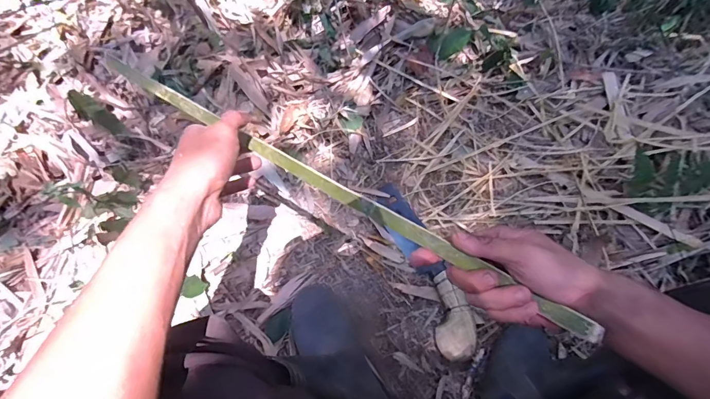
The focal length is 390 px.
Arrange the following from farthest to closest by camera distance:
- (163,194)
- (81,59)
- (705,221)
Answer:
(81,59) → (705,221) → (163,194)

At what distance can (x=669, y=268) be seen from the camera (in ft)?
2.54

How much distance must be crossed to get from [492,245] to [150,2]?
1.06 meters

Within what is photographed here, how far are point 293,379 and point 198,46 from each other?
82.6cm

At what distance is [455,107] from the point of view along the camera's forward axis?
3.133ft

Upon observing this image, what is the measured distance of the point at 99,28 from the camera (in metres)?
0.96

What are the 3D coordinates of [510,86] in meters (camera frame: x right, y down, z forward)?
(0.393, -0.287, 0.995)

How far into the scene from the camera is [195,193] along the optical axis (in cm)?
30.5

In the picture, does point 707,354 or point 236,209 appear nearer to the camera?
point 707,354

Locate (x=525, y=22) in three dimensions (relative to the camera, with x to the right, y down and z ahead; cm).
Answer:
(50.5, -52.6, 116.8)

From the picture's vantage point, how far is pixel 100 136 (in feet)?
2.69

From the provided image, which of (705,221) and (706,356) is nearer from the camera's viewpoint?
(706,356)

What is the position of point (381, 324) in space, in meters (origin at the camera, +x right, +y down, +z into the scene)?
(0.048, 0.227, 0.715)

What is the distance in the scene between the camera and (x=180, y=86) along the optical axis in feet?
2.94

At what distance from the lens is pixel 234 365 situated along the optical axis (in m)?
0.34

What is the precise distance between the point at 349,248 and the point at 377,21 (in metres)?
0.63

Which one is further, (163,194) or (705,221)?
(705,221)

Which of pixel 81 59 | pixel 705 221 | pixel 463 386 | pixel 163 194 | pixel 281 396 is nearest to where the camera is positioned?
pixel 163 194

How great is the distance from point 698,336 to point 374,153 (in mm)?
672

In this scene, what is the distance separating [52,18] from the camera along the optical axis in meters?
0.97

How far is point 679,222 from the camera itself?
81.7 cm

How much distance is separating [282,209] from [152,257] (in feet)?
1.81

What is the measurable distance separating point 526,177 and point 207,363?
781mm
